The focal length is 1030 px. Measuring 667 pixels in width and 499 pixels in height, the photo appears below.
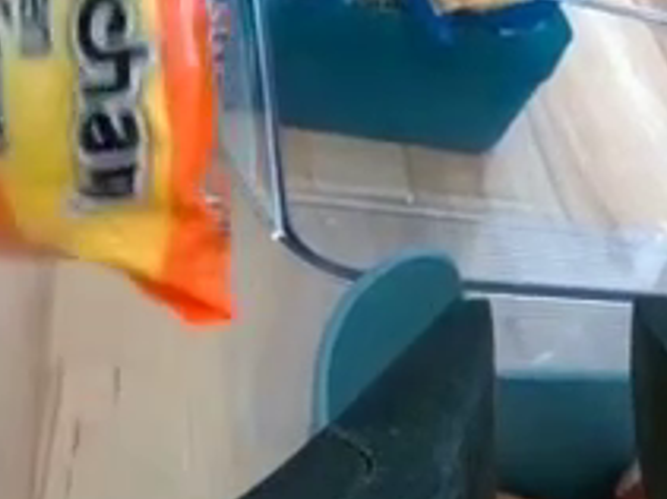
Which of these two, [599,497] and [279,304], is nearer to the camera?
[599,497]

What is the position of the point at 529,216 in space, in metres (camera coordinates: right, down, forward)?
(0.085, -0.014, 0.434)

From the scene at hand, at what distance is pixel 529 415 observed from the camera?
10.98 inches

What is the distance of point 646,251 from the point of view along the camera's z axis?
43.8 cm

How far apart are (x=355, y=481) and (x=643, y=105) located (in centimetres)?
49.0

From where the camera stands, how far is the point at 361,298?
225 mm

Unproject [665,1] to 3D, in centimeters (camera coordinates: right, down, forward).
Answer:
(20.6, -15.4, 60.5)

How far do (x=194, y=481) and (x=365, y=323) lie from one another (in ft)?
0.353

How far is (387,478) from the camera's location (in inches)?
2.69

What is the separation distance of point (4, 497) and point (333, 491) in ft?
0.813

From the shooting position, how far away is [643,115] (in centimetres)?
51.4

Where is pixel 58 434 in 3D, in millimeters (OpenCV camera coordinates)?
(-77, 52, 311)

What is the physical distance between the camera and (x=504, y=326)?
0.257 meters

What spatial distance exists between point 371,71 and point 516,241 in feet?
0.304

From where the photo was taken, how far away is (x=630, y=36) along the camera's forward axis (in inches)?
22.46

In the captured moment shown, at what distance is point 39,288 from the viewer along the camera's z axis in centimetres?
34.6

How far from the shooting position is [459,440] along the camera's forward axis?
0.246 feet

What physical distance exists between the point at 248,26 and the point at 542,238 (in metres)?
0.151

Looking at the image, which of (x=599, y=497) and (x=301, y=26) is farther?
(x=301, y=26)

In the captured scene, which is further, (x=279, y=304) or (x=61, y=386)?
(x=279, y=304)

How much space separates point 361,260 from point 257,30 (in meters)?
0.094
